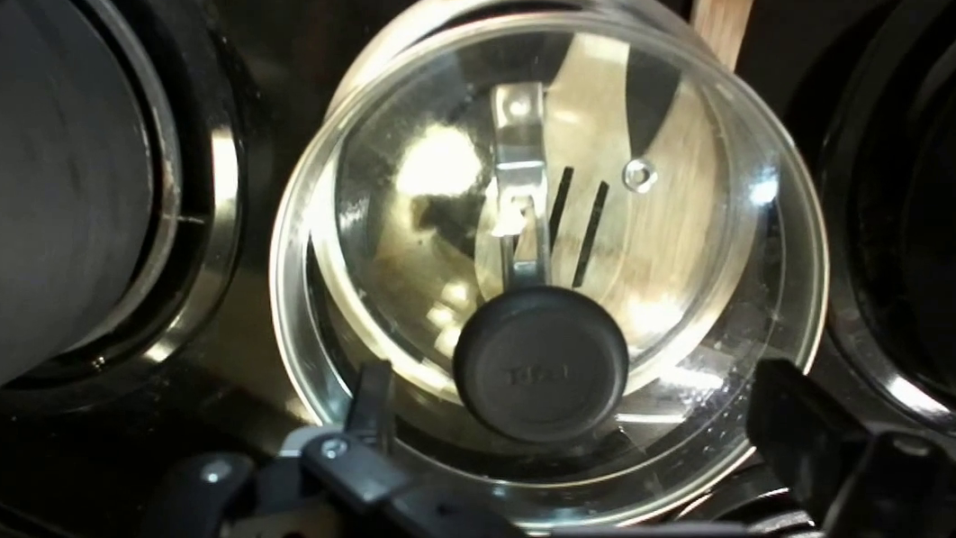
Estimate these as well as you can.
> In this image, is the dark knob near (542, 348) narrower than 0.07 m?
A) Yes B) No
A)
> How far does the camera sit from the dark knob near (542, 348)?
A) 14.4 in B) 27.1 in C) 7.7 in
C)
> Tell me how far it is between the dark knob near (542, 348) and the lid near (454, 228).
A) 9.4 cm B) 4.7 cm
A)
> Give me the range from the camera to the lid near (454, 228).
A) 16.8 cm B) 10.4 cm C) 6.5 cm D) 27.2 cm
D)
